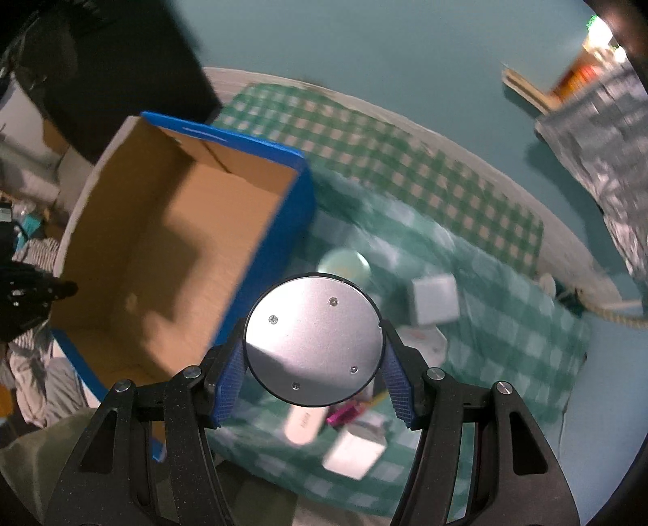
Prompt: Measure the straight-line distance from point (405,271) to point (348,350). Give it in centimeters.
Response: 19.1 cm

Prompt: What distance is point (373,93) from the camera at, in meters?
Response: 0.579 m

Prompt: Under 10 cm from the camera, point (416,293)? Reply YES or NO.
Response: NO

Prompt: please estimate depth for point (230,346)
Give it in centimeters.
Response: 8.7 cm

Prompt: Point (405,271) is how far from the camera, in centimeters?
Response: 26.4 cm

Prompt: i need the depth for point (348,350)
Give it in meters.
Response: 0.095 m

